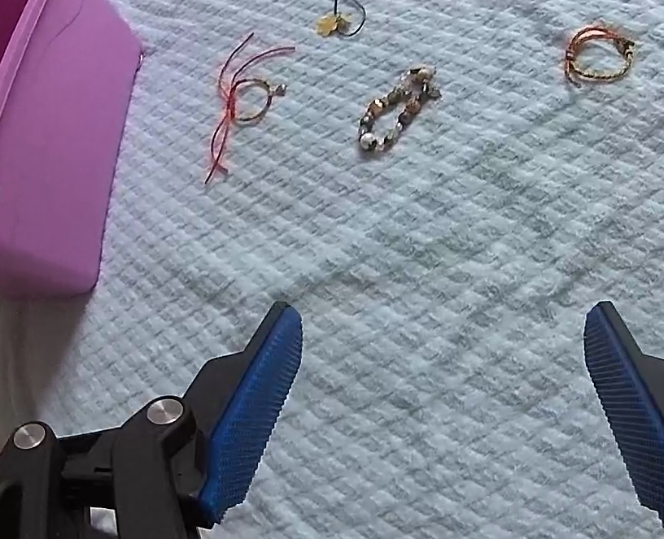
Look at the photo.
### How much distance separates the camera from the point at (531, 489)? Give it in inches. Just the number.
11.1

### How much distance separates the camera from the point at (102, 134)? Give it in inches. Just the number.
18.3

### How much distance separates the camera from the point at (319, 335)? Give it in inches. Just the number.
14.2

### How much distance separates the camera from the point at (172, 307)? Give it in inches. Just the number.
16.4

